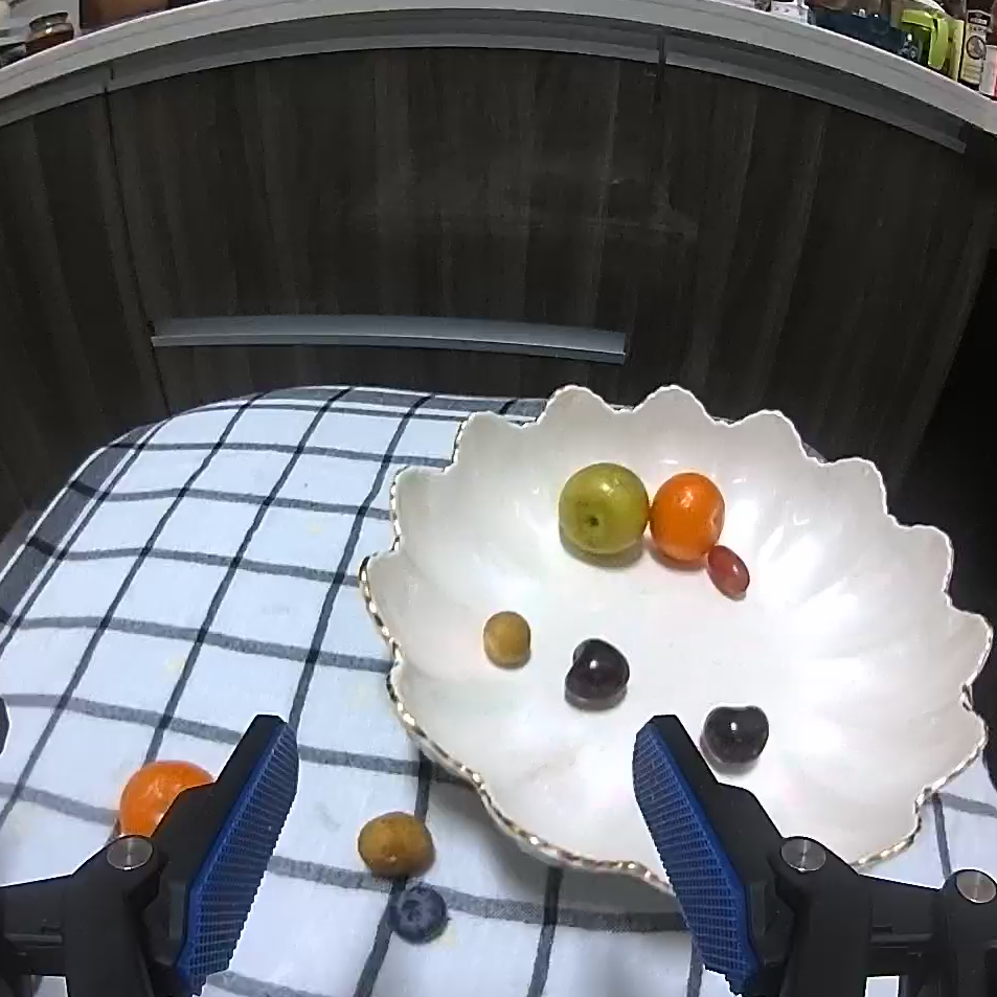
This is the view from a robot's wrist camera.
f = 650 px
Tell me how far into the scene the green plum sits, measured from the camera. 0.316 m
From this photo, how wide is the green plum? 0.046 m
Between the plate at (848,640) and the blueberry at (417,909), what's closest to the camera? The blueberry
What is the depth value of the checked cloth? 0.321 m
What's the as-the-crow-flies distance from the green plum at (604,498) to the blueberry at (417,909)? 0.209 m
